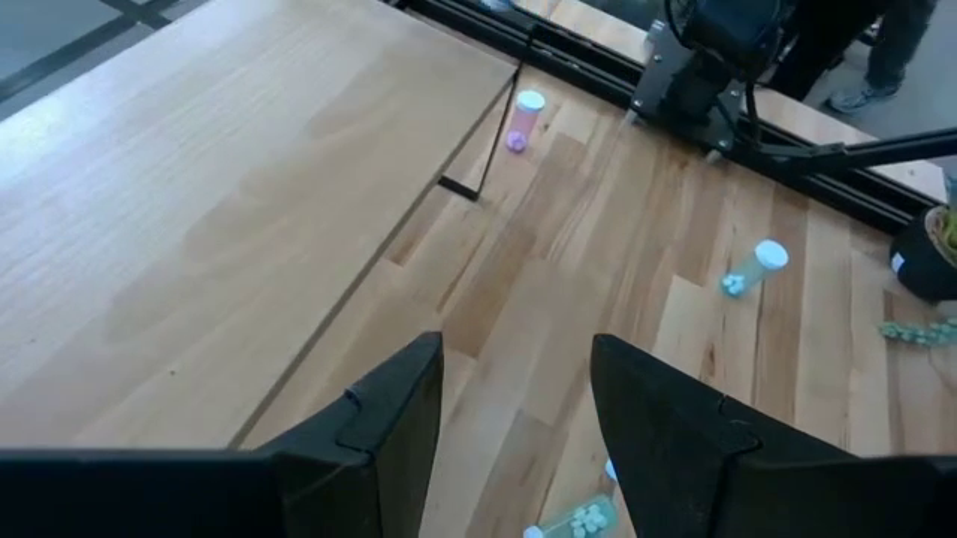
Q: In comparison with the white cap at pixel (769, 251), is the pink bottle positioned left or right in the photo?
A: left
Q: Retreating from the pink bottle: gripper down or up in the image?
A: down
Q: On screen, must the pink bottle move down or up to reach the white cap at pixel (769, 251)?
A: down
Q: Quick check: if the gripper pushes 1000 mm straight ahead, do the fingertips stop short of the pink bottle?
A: No
